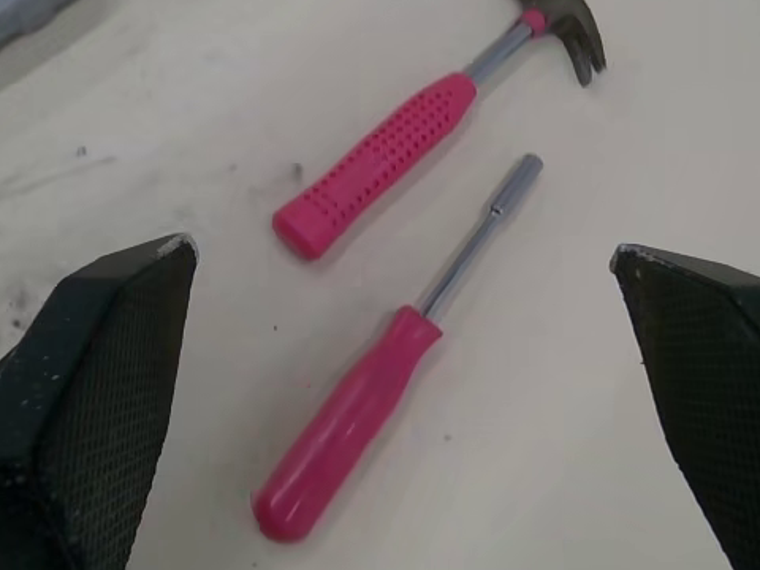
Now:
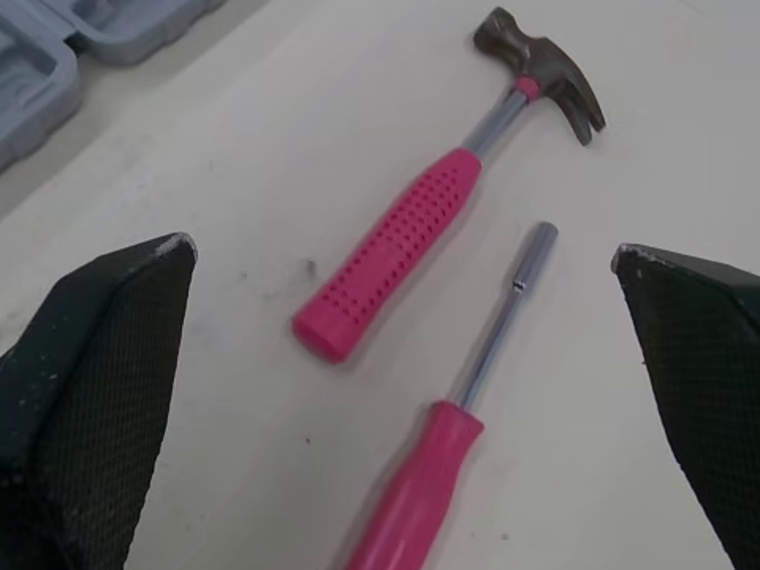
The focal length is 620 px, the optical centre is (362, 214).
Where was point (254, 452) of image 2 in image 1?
[224, 332]
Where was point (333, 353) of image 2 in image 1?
[309, 252]
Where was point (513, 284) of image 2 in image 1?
[492, 209]
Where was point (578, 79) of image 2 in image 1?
[586, 18]
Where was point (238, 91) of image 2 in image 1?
out of view
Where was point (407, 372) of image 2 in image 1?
[379, 278]
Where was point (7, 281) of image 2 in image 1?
[5, 147]
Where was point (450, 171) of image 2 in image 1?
[444, 94]
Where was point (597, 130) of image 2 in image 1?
[598, 71]
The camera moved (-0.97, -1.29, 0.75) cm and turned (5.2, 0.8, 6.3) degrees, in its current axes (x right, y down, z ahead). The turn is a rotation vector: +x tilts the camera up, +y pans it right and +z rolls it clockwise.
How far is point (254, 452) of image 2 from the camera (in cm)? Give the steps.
Same point in image 1: (224, 332)
Lens distortion: small
Corrected for the turn = (224, 332) rotated by (-5.2, -0.8, -6.3) degrees = (229, 407)
Shift in y = 407 - 452 = -45 px
Pixels from centre = 407 - 214 = 193 px
Depth = (focal length * move down - pixels from centre * move ahead) / shift = (620 * (-1.29) - 193 * 0.75) / (-45) = (-799.8 - 144.75) / (-45) = -944.55 / (-45) = 21.0 cm
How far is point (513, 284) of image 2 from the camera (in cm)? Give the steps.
Same point in image 1: (492, 209)
Lens distortion: small
Corrected for the turn = (492, 209) rotated by (-5.2, -0.8, -6.3) degrees = (485, 251)
Shift in y = 251 - 284 = -33 px
Pixels from centre = 251 - 214 = 37 px
Depth = (focal length * move down - pixels from centre * move ahead) / shift = (620 * (-1.29) - 37 * 0.75) / (-33) = (-799.8 - 27.75) / (-33) = -827.55 / (-33) = 25.1 cm
